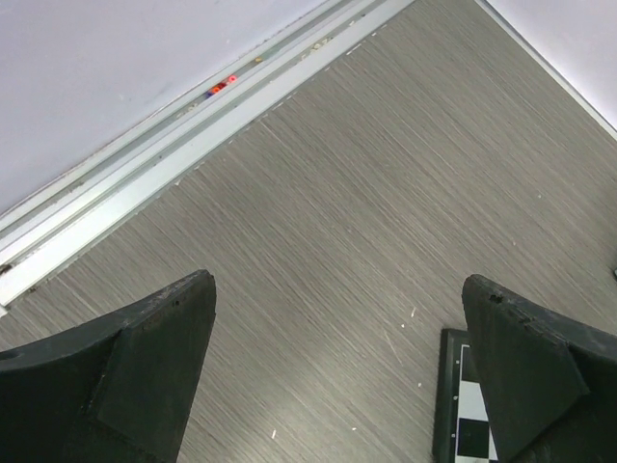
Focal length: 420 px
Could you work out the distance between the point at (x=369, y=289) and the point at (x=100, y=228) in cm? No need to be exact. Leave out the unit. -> 25
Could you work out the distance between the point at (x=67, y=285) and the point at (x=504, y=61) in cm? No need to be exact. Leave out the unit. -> 54
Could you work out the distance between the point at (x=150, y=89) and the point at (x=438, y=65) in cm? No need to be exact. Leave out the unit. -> 32
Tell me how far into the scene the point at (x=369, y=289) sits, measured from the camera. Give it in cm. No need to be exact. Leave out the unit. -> 40
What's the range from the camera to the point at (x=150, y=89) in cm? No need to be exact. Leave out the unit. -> 42
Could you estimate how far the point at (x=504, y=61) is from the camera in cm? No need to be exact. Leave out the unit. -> 51
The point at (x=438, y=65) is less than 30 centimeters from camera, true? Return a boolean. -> false
